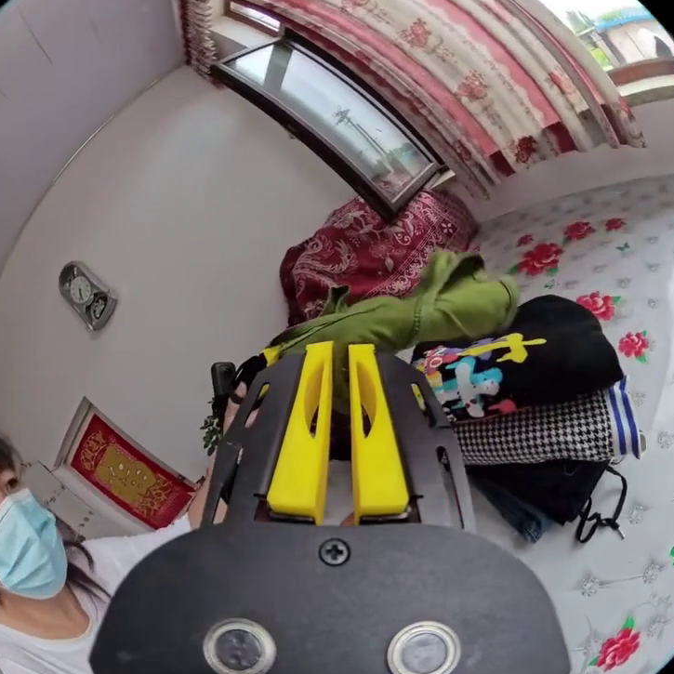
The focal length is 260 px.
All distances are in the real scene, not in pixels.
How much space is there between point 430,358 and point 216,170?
2.191 metres

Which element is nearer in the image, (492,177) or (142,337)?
(492,177)

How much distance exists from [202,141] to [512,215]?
8.020 ft

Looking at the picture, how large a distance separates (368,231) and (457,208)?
0.694 metres

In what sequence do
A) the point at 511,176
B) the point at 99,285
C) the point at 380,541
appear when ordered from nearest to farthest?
the point at 380,541 < the point at 511,176 < the point at 99,285

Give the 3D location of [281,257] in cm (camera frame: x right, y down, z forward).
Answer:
(-43.9, -63.0, 200.1)

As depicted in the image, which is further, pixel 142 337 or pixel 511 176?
pixel 142 337

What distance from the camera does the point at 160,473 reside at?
1971mm

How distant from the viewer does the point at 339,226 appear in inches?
66.08

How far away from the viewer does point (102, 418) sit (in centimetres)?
178.5

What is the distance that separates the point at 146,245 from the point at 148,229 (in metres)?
0.141

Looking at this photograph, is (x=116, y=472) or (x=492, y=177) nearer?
(x=492, y=177)

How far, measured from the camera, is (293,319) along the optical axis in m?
1.899

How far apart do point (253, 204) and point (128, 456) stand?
2.608m

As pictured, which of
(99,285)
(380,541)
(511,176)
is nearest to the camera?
(380,541)

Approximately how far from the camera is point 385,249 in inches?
64.75

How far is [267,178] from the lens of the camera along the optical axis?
74.06 inches

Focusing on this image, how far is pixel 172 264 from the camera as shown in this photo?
1786 millimetres

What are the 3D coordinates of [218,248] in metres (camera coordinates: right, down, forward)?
(-0.919, -0.703, 1.870)

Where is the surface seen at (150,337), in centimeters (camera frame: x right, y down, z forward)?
(-151.8, -1.1, 180.3)

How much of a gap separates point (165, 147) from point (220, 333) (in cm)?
173.0

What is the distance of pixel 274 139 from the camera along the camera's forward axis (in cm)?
183.5

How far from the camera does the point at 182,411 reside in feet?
6.321
